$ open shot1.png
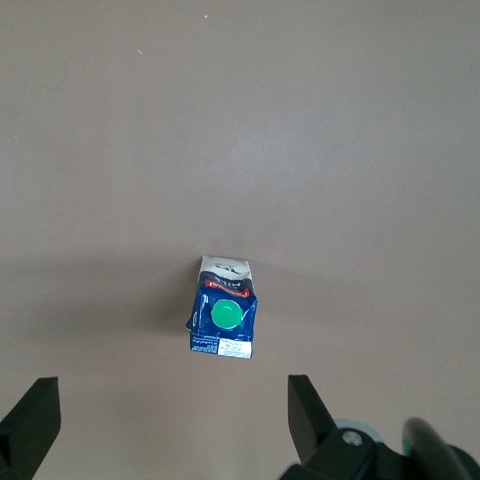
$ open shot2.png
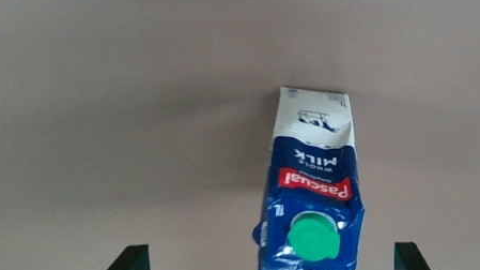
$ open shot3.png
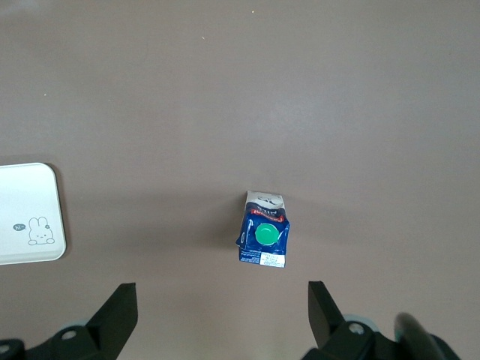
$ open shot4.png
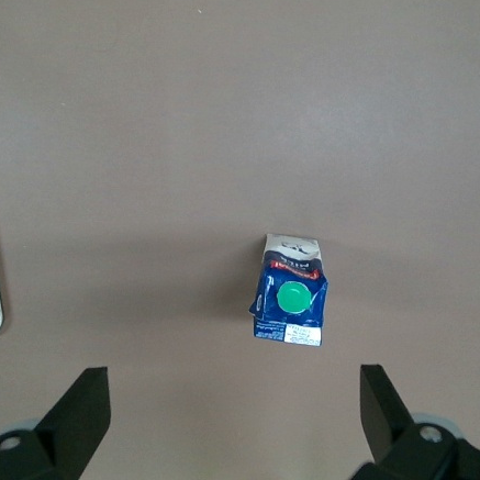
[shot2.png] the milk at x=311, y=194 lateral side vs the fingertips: Right.
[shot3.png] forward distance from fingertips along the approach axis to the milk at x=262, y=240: 26.6 cm.
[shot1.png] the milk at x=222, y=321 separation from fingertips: 27.3 cm.
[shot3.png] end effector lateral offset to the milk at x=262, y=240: 4.5 cm right.
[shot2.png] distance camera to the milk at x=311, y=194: 29.7 cm.
